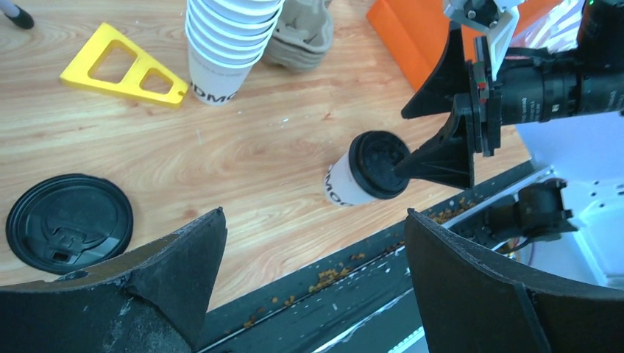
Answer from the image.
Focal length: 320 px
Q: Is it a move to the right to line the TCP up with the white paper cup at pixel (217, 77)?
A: No
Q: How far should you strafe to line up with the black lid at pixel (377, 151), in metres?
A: Around 0.075 m right.
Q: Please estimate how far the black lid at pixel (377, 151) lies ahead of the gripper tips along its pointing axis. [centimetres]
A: 19.4 cm along the approach axis.
